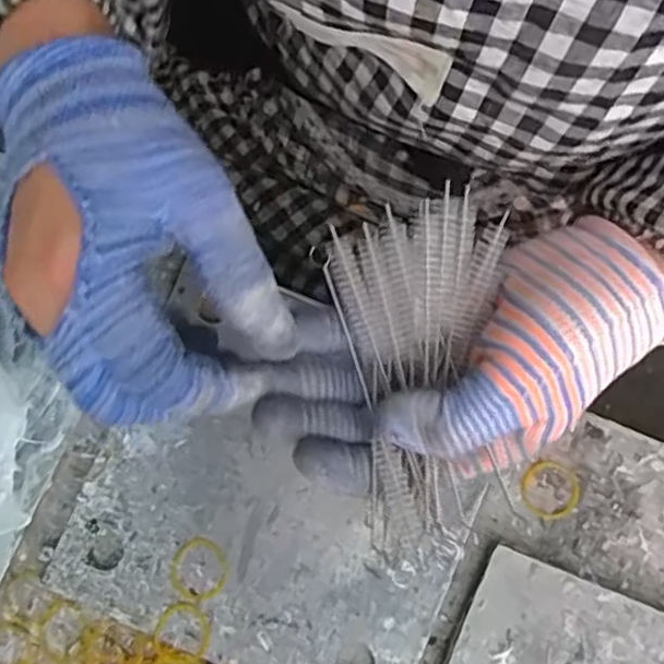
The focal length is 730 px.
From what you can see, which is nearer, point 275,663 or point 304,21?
point 304,21

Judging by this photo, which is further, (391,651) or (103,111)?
(391,651)

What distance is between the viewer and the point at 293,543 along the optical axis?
14.56 inches

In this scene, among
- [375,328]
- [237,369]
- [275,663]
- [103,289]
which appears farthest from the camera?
[275,663]

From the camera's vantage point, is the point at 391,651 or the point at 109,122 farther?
the point at 391,651

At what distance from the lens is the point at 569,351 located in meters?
0.260

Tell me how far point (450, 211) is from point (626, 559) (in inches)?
8.34

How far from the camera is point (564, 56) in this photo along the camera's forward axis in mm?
223

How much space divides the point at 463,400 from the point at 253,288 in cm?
8.5

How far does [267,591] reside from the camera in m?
0.365

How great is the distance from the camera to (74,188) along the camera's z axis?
230 mm

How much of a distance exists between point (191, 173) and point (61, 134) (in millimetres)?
43

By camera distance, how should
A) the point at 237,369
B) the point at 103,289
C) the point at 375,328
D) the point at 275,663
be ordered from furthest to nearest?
1. the point at 275,663
2. the point at 375,328
3. the point at 237,369
4. the point at 103,289

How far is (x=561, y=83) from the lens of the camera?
23.4cm

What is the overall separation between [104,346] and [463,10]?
152 millimetres

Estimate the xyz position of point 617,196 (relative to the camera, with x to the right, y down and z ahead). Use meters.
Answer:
(0.112, -0.053, 0.288)

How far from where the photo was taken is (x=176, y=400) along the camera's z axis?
0.796 ft

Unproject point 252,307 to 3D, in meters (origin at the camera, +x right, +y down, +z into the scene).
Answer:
(-0.028, -0.008, 0.253)

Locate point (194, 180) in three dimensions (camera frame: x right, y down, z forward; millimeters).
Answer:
(-47, -51, 249)

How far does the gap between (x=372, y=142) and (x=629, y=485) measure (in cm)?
23.2

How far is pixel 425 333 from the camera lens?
0.939 feet

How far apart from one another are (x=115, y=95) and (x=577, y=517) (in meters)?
0.295

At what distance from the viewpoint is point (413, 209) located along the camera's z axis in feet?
1.401
